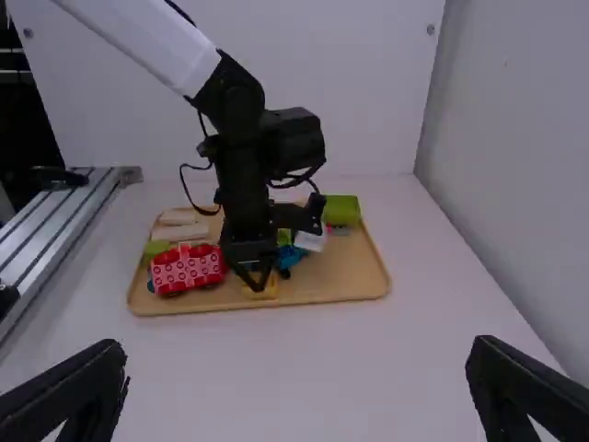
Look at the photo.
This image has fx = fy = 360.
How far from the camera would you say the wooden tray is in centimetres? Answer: Roughly 57 cm
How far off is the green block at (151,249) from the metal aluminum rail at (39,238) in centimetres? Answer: Roughly 18 cm
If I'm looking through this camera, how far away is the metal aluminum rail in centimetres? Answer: Roughly 57 cm
